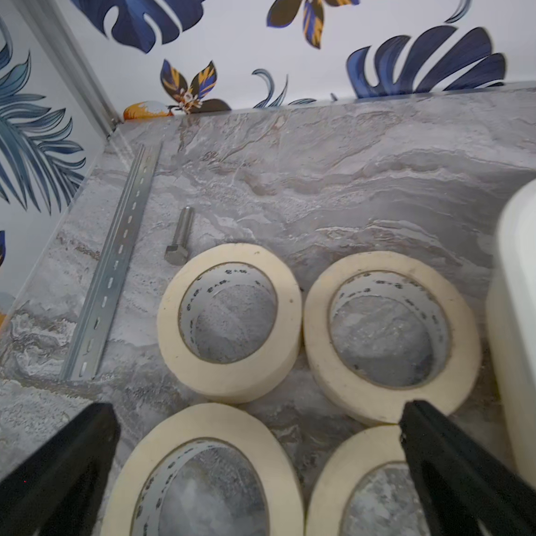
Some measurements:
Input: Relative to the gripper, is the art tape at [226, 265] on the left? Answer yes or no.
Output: Yes.
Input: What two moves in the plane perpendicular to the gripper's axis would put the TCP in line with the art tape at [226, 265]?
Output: Left: 28 mm / down: 49 mm.
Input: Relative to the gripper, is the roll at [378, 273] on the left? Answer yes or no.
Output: No.
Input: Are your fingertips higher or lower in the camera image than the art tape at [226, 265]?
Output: Lower.
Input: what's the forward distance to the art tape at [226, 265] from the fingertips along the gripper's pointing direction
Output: About 172 mm.
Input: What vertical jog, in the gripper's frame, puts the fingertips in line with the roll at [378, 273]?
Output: Down: 39 mm.
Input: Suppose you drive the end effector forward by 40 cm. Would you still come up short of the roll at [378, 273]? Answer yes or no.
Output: No.
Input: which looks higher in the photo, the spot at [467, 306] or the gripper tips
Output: The spot at [467, 306].
